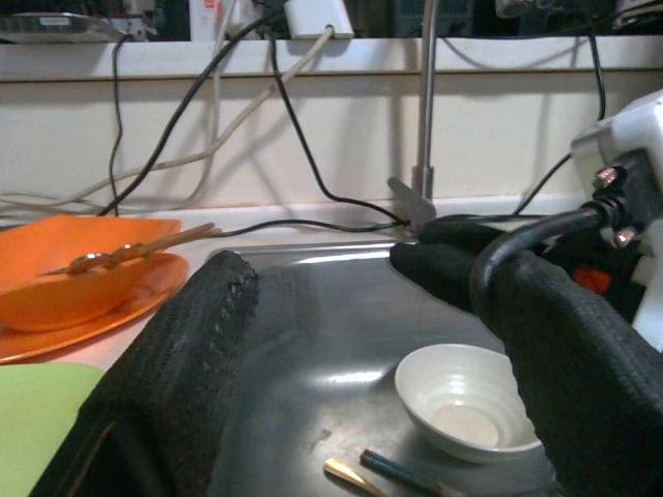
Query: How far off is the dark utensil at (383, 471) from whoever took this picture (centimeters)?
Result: 41.6 cm
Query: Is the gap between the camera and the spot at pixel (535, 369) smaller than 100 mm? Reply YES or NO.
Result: YES
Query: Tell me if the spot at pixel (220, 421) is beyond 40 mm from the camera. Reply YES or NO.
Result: YES
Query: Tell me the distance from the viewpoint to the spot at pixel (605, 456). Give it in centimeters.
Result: 6.3 cm
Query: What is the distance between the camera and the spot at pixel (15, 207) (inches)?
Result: 20.8 in
